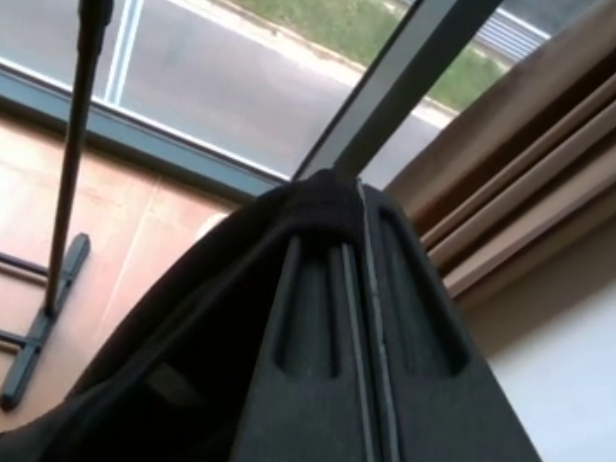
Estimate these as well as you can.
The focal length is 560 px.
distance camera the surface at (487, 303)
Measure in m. 1.288 metres
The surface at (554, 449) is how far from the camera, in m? 0.973 metres
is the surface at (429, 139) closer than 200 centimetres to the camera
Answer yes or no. yes
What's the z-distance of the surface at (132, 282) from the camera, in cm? 124.0 centimetres
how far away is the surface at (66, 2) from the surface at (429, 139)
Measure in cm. 85.7 centimetres
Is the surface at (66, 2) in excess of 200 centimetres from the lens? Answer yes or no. no
